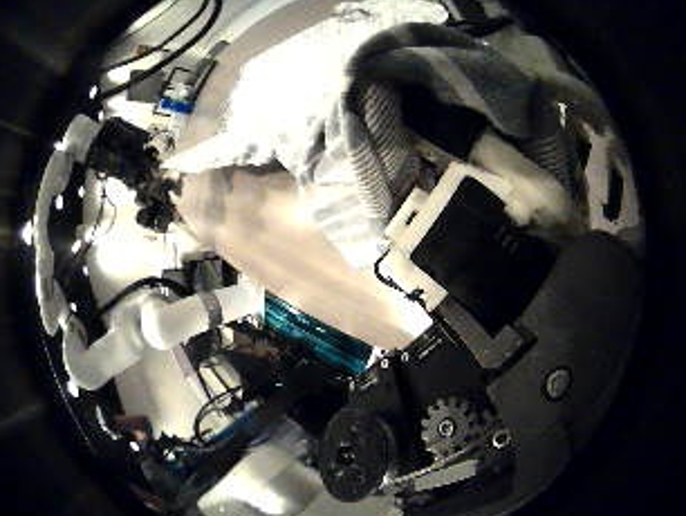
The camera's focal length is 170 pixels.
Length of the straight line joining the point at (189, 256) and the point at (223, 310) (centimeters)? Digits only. 152.3
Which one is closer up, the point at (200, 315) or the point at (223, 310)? point at (200, 315)
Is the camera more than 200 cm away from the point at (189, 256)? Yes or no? no
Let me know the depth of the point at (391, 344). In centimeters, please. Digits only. 20.9
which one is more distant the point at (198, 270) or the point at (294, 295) point at (198, 270)
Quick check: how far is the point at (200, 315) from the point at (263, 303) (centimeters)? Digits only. 17.6
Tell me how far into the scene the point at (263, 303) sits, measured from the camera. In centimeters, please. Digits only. 44.5
